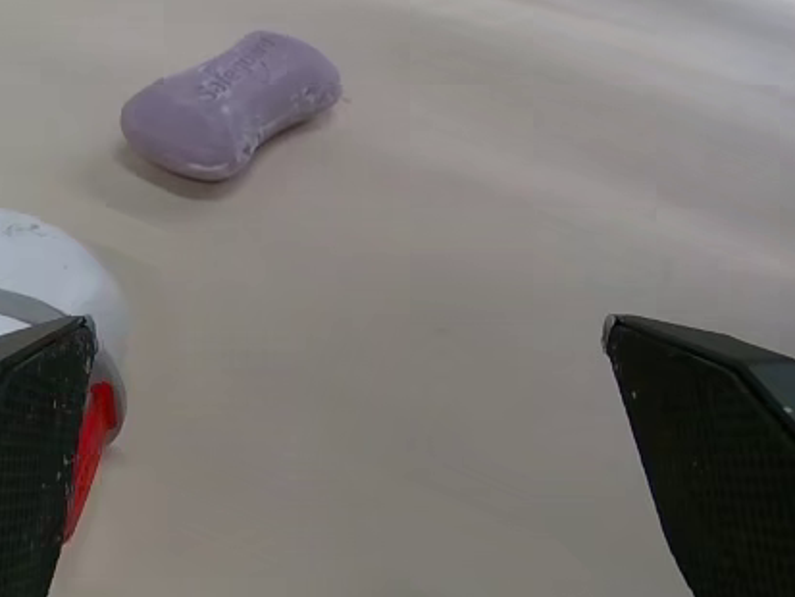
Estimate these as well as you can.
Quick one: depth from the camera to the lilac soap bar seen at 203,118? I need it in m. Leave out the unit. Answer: 0.232
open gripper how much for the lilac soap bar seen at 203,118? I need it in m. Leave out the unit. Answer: 0.035
